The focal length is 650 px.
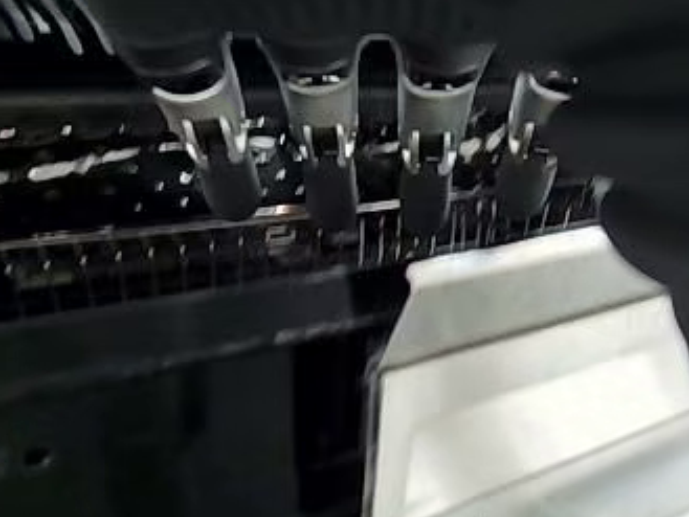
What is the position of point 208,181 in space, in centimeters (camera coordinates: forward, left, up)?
(15.3, 2.9, 1.6)

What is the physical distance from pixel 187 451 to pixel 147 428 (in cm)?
1.3

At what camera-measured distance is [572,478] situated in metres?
0.21

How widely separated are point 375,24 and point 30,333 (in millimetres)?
113

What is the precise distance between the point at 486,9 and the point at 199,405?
0.431ft

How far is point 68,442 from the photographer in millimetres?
164

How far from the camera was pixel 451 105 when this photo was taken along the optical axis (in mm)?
142

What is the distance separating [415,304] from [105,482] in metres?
0.09

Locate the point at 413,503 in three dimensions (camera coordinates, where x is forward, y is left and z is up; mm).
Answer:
(185, -20, -73)

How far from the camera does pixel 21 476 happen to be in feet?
0.54

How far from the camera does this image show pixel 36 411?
15.9 cm

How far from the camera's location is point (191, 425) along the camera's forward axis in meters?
0.17

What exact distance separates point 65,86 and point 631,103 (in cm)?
28.8

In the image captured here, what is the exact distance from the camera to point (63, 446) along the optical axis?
16.5 centimetres

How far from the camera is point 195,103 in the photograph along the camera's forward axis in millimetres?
135

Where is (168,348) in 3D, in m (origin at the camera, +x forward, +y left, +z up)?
(0.165, 0.043, -0.023)

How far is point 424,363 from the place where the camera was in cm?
16.8
